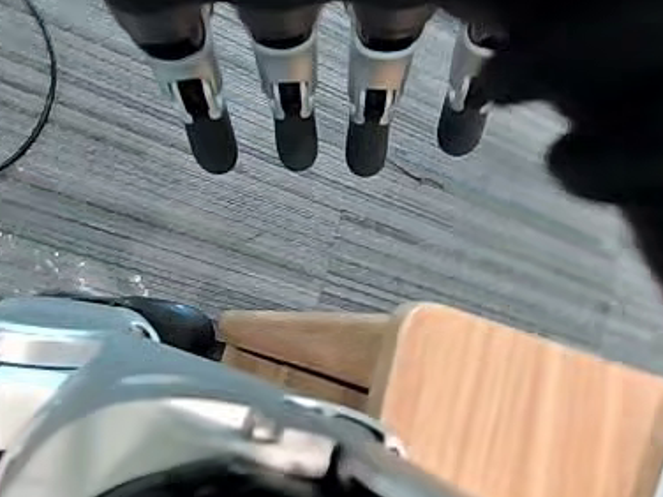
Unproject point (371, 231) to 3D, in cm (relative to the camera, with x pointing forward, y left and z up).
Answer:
(74.2, -5.5, 2.4)

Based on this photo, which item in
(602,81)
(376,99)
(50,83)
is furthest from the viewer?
(50,83)

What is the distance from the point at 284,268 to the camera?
2.266ft

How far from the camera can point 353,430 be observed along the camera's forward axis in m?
0.071

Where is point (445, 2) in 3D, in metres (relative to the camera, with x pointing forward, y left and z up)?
(0.064, -0.014, 0.030)

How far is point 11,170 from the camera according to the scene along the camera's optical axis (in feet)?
1.898

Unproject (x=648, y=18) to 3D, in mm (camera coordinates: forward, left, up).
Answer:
(52, -30, 22)

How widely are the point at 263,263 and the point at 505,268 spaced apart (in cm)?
37.2

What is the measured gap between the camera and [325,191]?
0.720 m

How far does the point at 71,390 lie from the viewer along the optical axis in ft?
0.338

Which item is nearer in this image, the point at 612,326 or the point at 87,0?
the point at 87,0

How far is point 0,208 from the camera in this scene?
0.572 meters

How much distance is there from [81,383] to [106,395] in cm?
2.2

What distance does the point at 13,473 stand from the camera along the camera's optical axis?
8.3 cm

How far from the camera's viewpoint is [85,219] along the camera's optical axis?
0.603m

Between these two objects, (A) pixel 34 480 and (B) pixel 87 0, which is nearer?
(A) pixel 34 480

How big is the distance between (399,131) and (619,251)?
16.66 inches

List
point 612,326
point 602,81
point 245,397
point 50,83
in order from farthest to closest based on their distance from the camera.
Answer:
point 612,326
point 50,83
point 245,397
point 602,81

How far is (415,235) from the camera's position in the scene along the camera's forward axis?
767mm

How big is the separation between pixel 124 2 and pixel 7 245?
0.582m

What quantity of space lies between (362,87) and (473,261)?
65.7cm

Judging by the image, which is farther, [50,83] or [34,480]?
[50,83]
